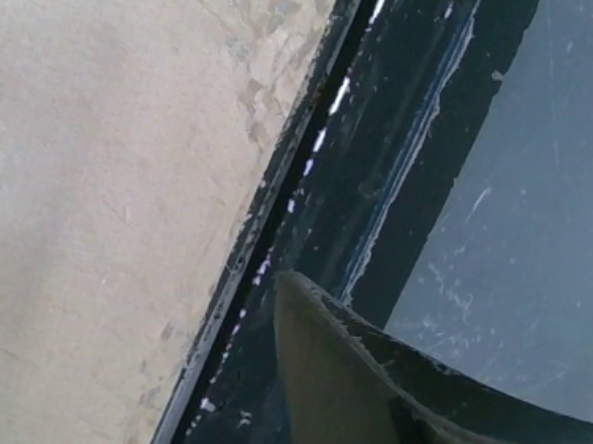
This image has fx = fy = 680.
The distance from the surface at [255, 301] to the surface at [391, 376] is 0.258 m.
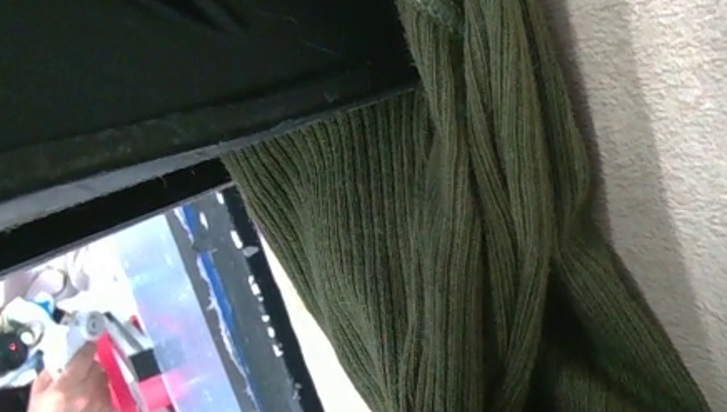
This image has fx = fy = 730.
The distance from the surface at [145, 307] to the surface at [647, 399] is 0.610 m.
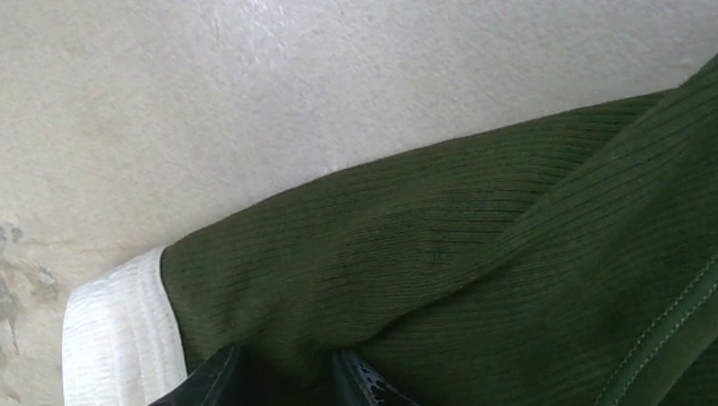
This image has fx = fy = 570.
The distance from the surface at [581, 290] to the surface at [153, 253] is 0.110 m.
